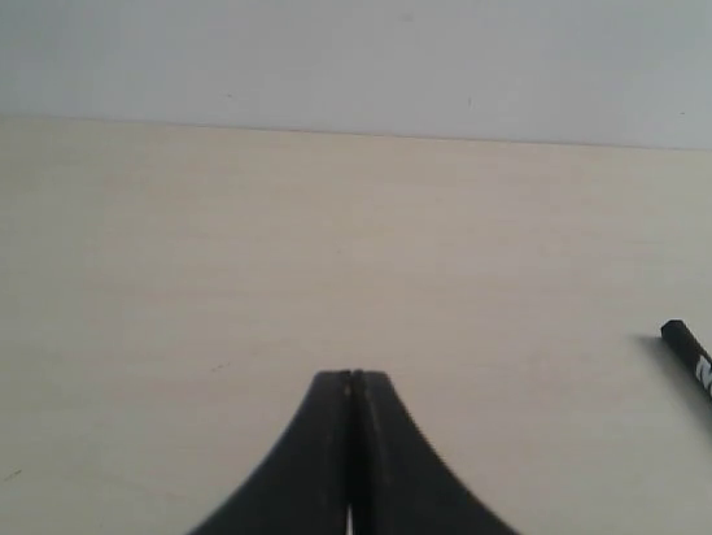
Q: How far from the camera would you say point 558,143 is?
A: 0.717 m.
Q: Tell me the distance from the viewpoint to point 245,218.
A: 0.518 m.
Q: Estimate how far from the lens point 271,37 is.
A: 0.613 m.
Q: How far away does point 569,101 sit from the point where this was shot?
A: 0.688 m.
